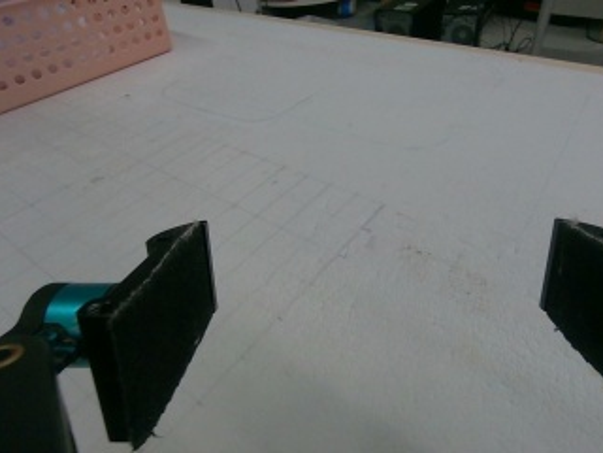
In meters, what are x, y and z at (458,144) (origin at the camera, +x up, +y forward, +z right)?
(0.058, 0.279, 0.111)

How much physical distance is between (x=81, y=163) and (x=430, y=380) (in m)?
0.285

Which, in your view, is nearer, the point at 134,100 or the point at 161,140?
the point at 161,140

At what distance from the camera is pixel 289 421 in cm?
15.3

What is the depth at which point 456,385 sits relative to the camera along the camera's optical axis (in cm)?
15.4

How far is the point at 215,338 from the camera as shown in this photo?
18.4 centimetres

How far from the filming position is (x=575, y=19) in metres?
2.135

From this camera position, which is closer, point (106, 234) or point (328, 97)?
point (106, 234)

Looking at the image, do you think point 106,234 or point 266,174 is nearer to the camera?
point 106,234

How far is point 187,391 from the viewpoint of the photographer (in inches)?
6.58

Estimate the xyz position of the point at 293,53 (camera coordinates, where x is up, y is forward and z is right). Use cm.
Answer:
(19.0, 45.1, -0.9)

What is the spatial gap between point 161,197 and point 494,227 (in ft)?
0.668

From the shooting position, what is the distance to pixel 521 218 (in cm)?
21.8

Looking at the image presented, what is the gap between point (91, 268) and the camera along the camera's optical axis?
0.228 m

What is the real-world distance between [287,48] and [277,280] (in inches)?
13.69

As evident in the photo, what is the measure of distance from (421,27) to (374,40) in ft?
4.107

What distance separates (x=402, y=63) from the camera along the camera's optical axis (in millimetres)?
400

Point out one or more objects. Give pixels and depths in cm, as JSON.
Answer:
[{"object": "basket", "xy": [29, 48], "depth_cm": 39.5}]
